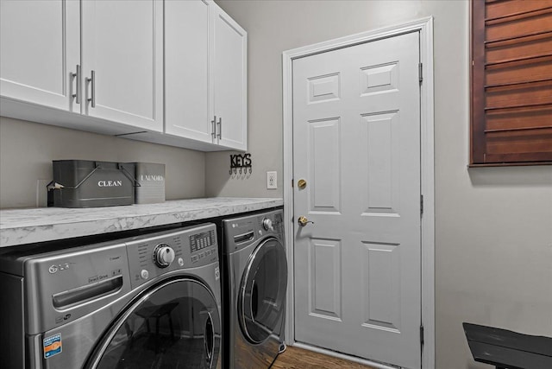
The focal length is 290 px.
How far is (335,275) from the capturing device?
77.3 inches

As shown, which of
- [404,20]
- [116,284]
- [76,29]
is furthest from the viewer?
[404,20]

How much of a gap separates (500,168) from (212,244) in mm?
1501

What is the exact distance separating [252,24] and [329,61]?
2.40 feet

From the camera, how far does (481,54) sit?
156 cm

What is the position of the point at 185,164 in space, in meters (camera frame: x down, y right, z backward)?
(-0.15, -0.69, -2.25)

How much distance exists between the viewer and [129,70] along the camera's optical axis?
53.9 inches

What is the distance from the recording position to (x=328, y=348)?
197 centimetres

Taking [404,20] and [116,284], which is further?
[404,20]

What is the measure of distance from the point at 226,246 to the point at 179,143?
95 centimetres

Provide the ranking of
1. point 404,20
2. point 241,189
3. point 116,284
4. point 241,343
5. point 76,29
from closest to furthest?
point 116,284
point 76,29
point 241,343
point 404,20
point 241,189

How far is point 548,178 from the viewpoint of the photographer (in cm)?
144

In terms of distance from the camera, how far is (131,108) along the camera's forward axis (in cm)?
139

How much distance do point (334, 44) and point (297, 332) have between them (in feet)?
6.49

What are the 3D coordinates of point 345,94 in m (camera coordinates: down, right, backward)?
(-0.58, 0.45, -1.91)

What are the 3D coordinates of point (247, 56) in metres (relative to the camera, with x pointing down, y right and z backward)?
(-0.98, -0.22, -2.27)

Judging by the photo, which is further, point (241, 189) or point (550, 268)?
point (241, 189)

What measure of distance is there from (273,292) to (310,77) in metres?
1.43

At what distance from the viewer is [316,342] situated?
2006 millimetres

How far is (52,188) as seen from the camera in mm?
1349

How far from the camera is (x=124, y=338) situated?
810 millimetres

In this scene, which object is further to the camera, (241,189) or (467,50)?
(241,189)

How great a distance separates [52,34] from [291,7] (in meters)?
1.56
